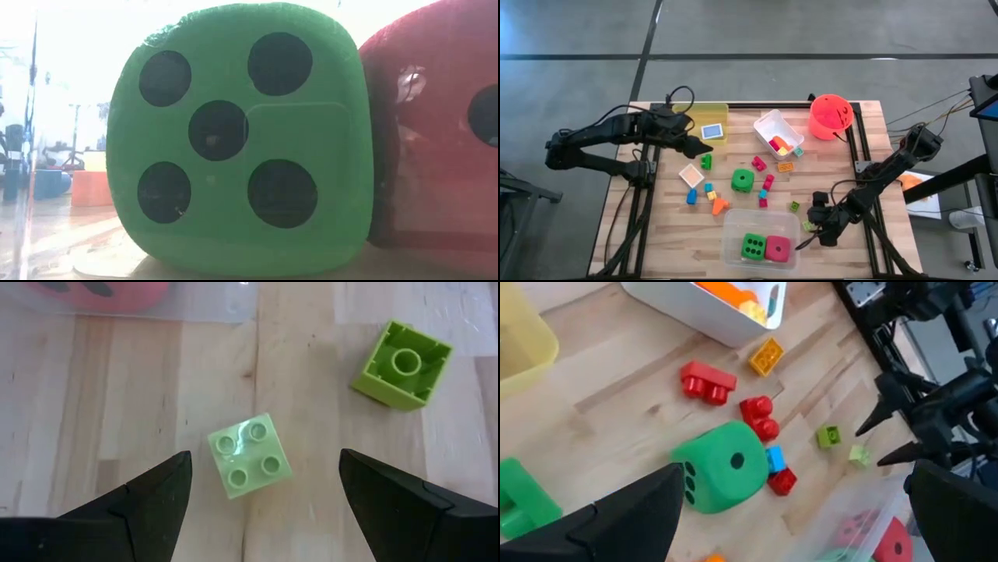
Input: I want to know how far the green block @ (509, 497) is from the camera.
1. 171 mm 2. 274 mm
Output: 2.
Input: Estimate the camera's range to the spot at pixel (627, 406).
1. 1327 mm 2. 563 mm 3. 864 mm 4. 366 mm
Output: 4.
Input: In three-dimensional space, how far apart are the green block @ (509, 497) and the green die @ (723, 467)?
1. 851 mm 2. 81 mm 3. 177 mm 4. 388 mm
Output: 3.
